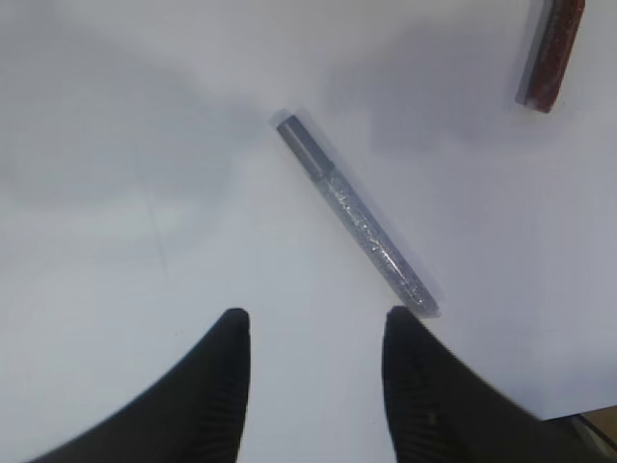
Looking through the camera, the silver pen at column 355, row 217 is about 23.9 cm away.
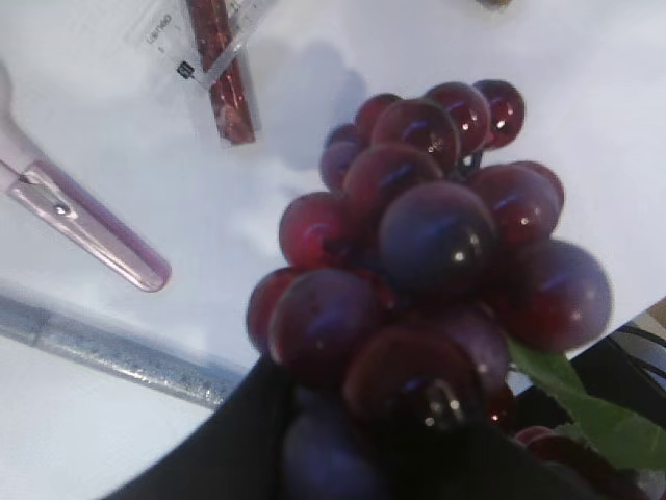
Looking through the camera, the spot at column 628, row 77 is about 24.1 cm away.
